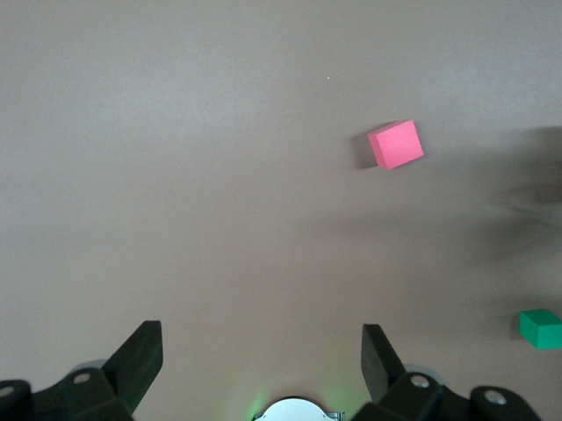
Input: Distance of the surface at (453, 322) relative to the surface at (9, 260)?
Output: around 87.4 cm
Input: Please estimate how far the surface at (547, 359) lies from the surface at (189, 267).
Output: around 73.6 cm
Input: Estimate how far from the lens the surface at (168, 63) is.
Output: around 56.0 cm
